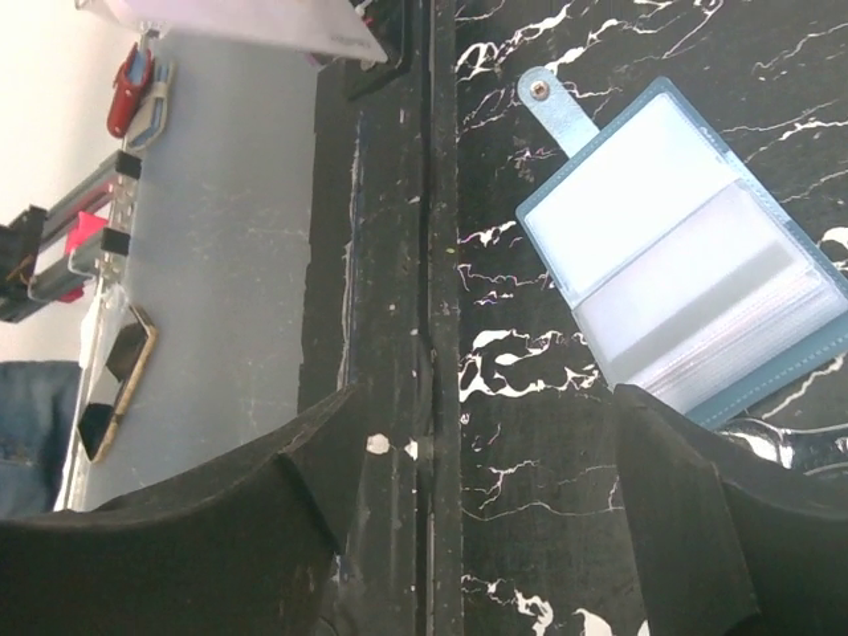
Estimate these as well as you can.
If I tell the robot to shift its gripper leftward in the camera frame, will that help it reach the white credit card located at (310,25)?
yes

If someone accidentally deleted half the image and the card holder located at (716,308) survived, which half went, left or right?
left

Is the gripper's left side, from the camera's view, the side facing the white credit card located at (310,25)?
yes

